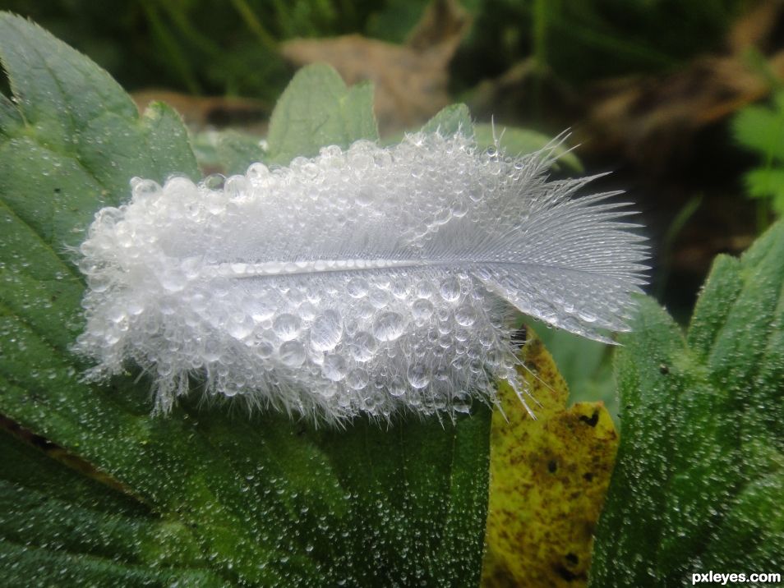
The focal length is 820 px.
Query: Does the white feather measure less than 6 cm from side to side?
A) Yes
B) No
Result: A
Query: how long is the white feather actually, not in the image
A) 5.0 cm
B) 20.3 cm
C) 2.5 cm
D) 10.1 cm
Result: A
